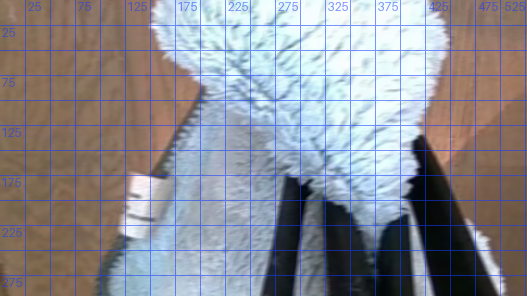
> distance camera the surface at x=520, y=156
47.6 centimetres.
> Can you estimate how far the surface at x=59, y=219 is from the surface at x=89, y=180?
4.4 centimetres.
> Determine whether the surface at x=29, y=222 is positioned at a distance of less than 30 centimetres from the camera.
No.
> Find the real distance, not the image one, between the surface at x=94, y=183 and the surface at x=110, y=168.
1.8 centimetres.
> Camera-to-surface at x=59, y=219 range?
52.1 centimetres.
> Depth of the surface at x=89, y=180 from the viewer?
50.5 centimetres.
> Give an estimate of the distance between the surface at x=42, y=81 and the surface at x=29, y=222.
11.9 centimetres.
